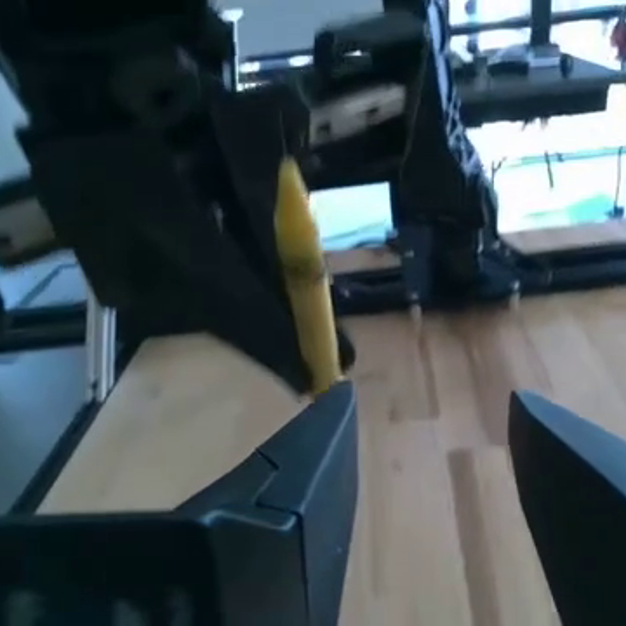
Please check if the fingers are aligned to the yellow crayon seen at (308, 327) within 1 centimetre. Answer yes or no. No.
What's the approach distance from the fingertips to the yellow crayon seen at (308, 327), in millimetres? 23 millimetres.
